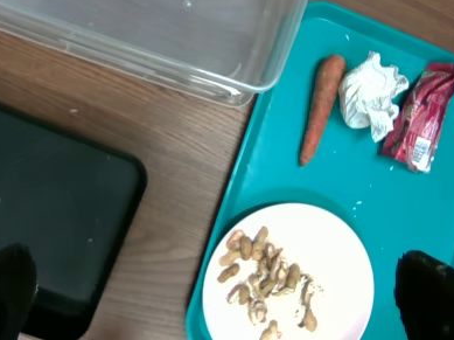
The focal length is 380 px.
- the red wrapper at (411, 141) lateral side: right
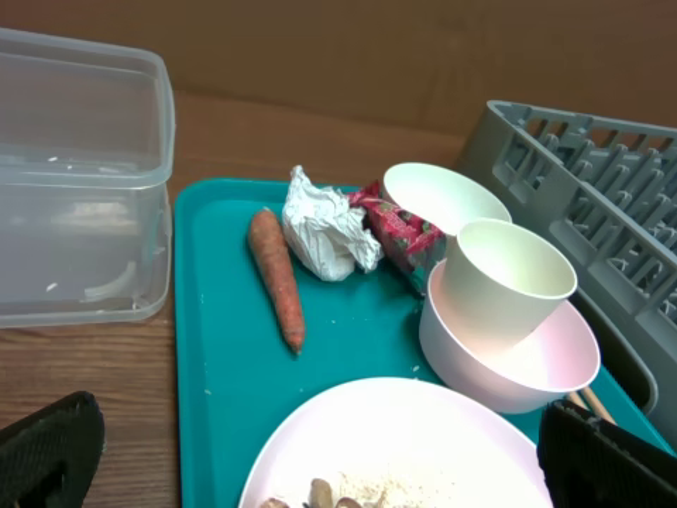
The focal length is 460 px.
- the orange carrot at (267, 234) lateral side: left
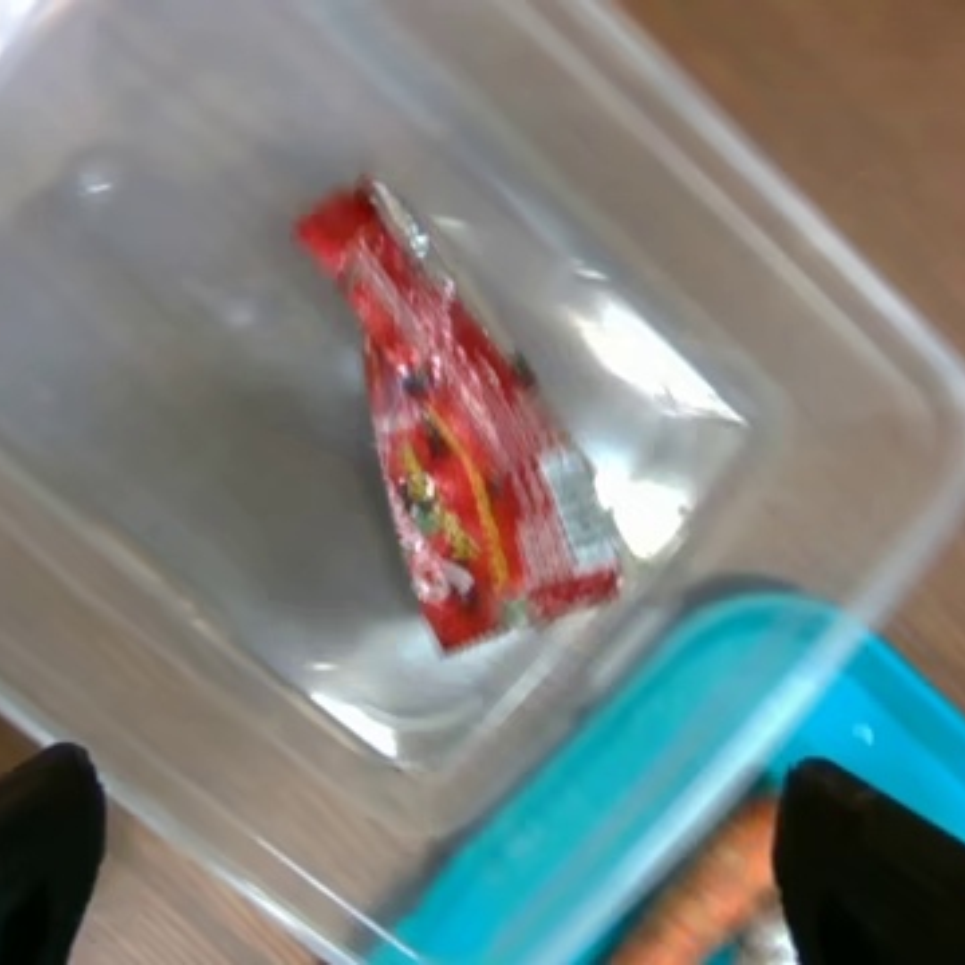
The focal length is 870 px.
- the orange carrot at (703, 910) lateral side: right
